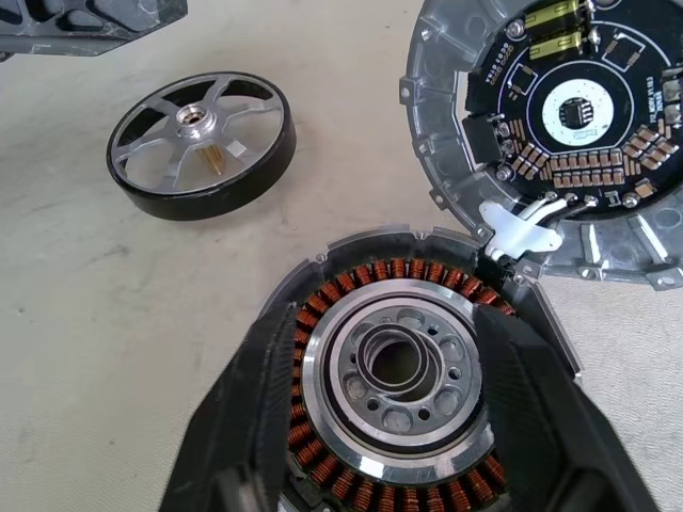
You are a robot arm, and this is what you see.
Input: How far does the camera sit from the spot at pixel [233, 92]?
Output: 19.9 cm.
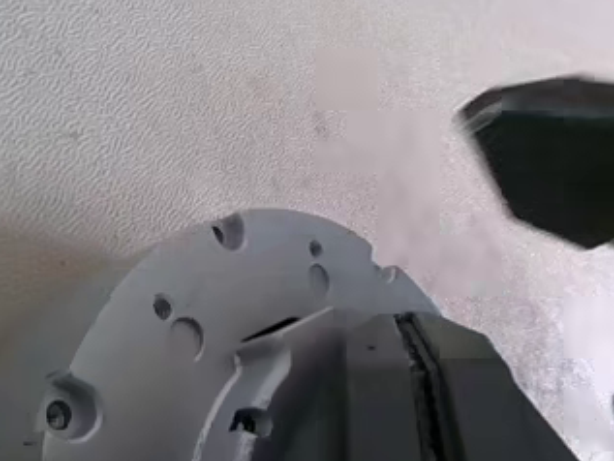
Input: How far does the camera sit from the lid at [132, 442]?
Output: 8.7 cm.
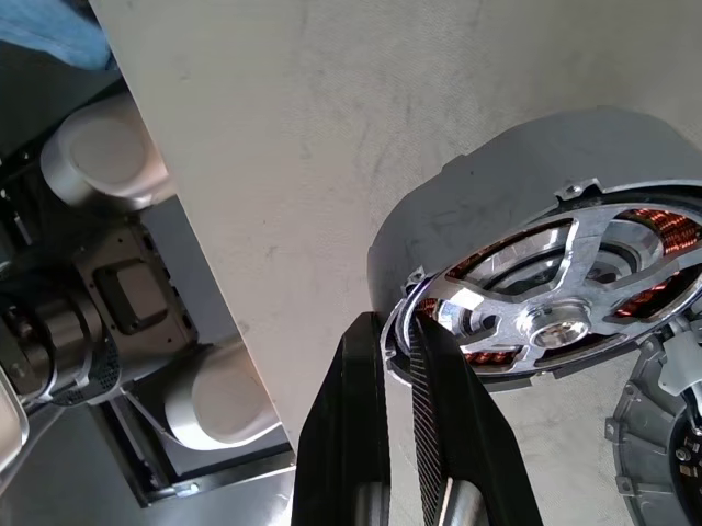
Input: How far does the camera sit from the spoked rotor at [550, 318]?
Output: 10.3 cm.
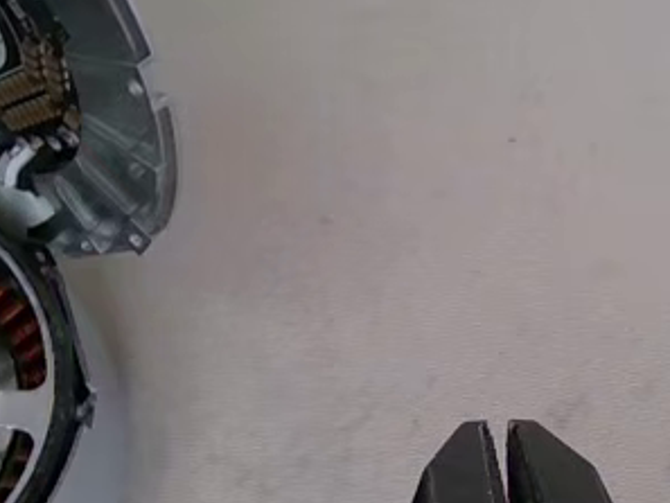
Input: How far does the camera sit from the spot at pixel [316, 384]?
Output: 18.7 cm.
